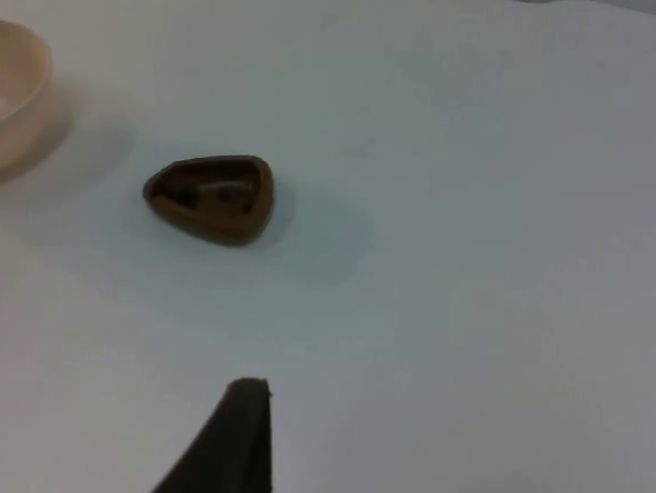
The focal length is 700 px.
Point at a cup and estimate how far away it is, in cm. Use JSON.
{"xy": [211, 199], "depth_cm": 52.1}
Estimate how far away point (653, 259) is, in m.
0.487
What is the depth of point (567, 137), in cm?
56.9
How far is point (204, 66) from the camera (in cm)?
63.2
